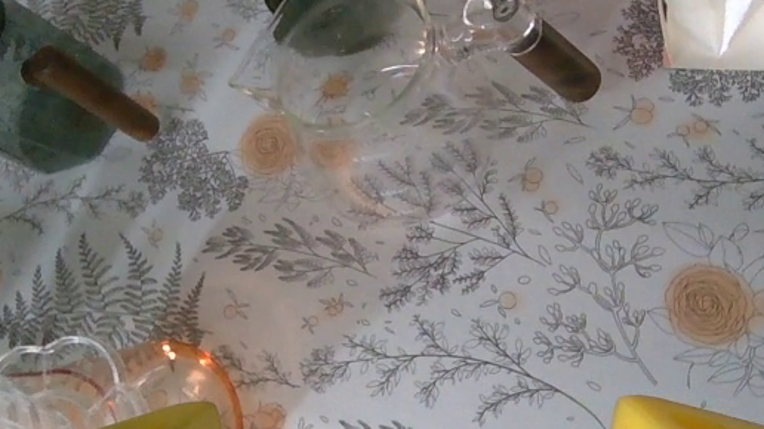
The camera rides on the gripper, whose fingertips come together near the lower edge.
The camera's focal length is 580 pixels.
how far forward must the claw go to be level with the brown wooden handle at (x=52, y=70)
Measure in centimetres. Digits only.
22.8

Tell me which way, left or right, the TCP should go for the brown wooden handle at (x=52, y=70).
left

